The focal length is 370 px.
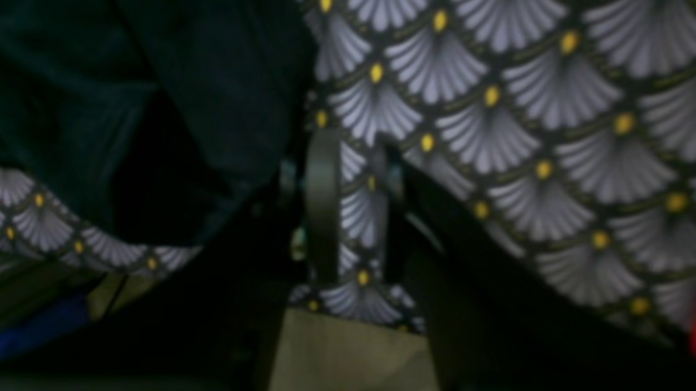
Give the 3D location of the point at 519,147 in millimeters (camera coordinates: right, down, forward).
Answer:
(56, -16, 119)

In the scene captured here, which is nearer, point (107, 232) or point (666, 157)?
point (666, 157)

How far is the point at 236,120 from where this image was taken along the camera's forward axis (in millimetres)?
132

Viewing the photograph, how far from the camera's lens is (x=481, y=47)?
11.2 cm

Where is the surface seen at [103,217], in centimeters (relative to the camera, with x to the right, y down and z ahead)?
(-9.8, 0.9, 14.8)

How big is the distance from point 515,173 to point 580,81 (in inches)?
1.34

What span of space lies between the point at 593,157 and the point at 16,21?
0.221 m

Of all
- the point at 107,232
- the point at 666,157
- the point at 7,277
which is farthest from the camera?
the point at 7,277

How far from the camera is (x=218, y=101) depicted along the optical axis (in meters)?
0.132

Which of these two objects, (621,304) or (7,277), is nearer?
(621,304)

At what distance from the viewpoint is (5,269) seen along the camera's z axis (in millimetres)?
334

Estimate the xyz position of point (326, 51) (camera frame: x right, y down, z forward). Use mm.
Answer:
(-7, -49, 123)

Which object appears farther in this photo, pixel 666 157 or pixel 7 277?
pixel 7 277

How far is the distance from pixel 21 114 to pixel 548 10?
19.9 centimetres

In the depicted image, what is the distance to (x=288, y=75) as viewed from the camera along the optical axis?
12.4 centimetres

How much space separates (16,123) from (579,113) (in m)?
0.211

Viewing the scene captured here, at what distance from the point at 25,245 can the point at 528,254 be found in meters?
0.225

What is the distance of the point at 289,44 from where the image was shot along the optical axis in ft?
0.398

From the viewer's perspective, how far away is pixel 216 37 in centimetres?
12.8

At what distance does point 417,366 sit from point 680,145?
0.120 metres

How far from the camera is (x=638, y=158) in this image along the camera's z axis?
0.112 metres

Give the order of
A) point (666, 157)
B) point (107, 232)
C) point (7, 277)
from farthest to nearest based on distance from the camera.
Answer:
point (7, 277) → point (107, 232) → point (666, 157)

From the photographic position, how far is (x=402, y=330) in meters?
0.148
